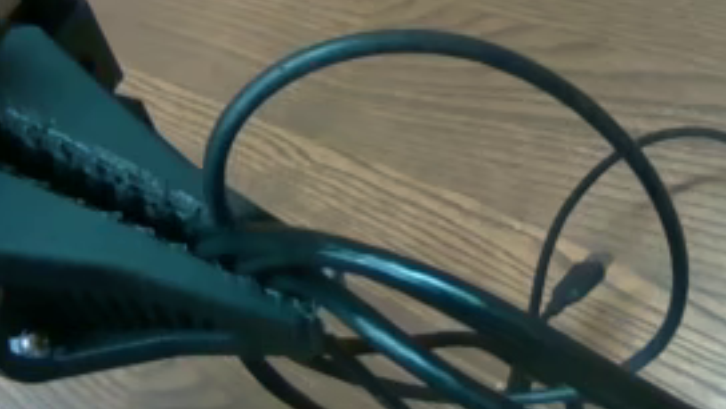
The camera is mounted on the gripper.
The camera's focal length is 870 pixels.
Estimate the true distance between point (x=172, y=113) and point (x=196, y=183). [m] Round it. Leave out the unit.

0.52

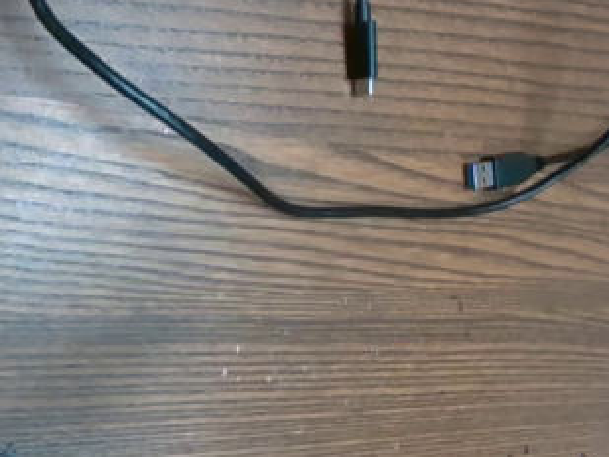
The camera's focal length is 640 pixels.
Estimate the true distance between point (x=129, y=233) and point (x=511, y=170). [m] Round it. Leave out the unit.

0.19

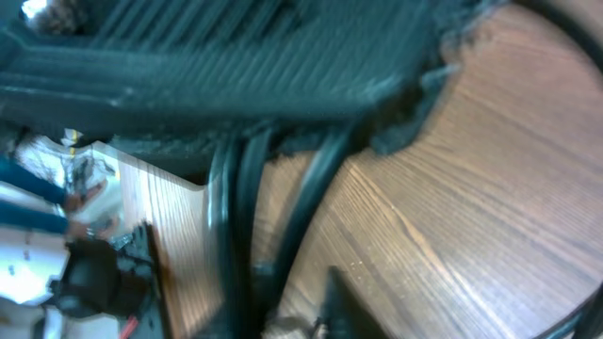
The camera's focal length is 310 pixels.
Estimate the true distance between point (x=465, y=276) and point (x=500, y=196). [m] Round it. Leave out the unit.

0.11

